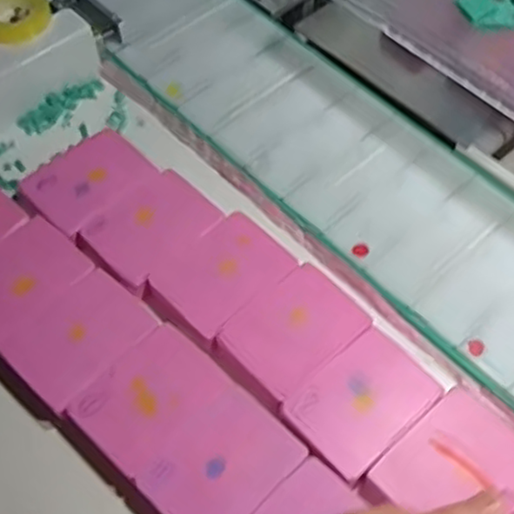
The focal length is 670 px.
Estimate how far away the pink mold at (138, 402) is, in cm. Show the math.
Edges: (96, 446), (199, 347)
True span ≈ 8.1 cm
Span in the image = √((199 − 96)² + (446 − 347)²) = 143 px
Distance = focal length × true span / span in the image = 670 × 8.1 / 143 = 38.0 cm
